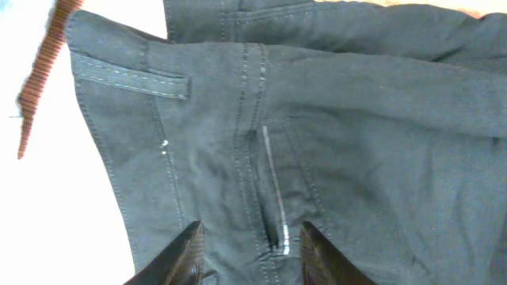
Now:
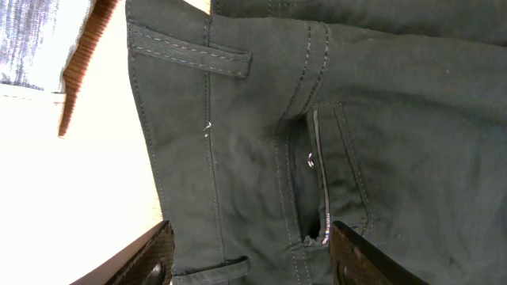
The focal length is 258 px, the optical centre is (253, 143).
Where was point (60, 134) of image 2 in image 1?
[19, 158]
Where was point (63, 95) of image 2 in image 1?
[21, 119]
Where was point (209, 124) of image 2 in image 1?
[165, 142]
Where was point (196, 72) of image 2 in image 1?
[141, 95]
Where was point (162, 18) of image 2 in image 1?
[100, 47]
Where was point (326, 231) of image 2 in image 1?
[285, 242]
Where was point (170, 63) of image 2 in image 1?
[114, 88]
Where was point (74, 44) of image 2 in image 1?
[29, 69]
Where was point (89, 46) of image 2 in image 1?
[45, 69]
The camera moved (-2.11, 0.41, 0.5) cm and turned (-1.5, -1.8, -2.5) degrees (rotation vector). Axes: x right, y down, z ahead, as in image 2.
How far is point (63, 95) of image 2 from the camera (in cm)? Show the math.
Same point in image 1: (21, 119)
Lens distortion: small
Corrected for the turn = (21, 119) rotated by (1.5, 1.8, 2.5) degrees = (36, 103)
Parallax in x = 36 - 63 = -27 px
Pixels from centre = 36 - 253 = -217 px
Depth = (focal length × move right - pixels from centre × move ahead) / parallax = (258 × (-2.11) - (-217) × 0.5) / (-27) = (-544.38 - (-108.5)) / (-27) = -435.88 / (-27) = 16.1 cm
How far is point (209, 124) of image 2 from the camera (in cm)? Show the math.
Same point in image 1: (165, 142)
Lens distortion: small
Corrected for the turn = (165, 142) rotated by (1.5, 1.8, 2.5) degrees = (174, 132)
Parallax in x = 174 - 209 = -35 px
Pixels from centre = 174 - 253 = -79 px
Depth = (focal length × move right - pixels from centre × move ahead) / parallax = (258 × (-2.11) - (-79) × 0.5) / (-35) = (-544.38 - (-39.5)) / (-35) = -504.88 / (-35) = 14.4 cm
